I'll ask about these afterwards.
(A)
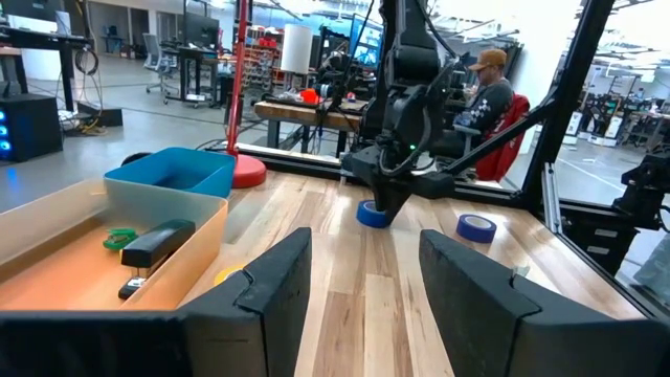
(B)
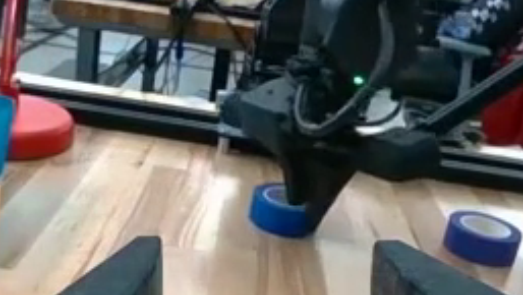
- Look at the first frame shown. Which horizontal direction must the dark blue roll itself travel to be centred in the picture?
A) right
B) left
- B
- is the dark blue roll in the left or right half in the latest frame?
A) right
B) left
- A
